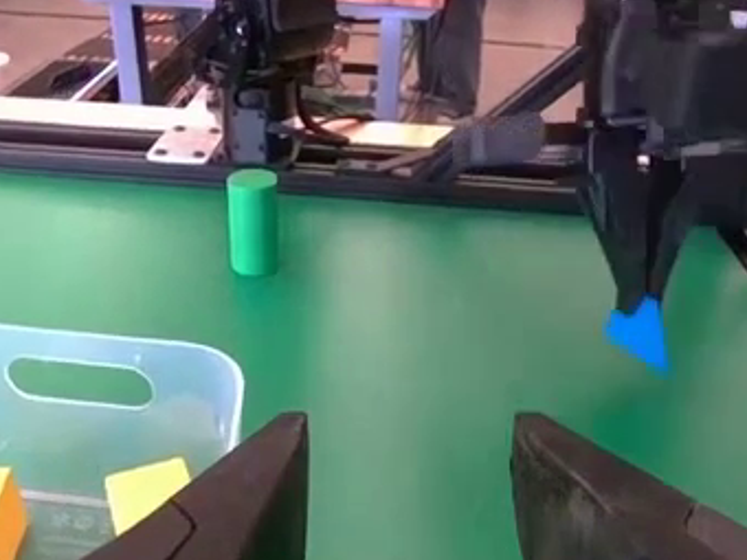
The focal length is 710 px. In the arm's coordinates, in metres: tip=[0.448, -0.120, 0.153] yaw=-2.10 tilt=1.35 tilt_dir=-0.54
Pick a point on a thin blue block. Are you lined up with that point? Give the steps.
Thin blue block: pixel (633, 330)
Going straight down, the gripper lands: below the picture
Gap right in the picture: about 0.137 m
Gap up in the picture: about 0.220 m
Picture right, in the arm's axes = (cos(yaw), sin(yaw)) = (cos(-2.10), sin(-2.10)) = (-0.505, -0.863)
Picture up, in the arm's axes = (-sin(yaw), cos(yaw)) = (0.863, -0.505)
Move = gap right * picture right + gap up * picture up = 0.137 * (-0.505, -0.863) + 0.220 * (0.863, -0.505) = (0.121, -0.229) m
Target = tip + move = (0.448, -0.120) + (0.121, -0.229) = (0.569, -0.349) m
Distance to move = sqrt(0.121^2 + (-0.229)^2) = 0.259 m
Lined up (within 0.02 m)? 0.259 >= 0.02, so no
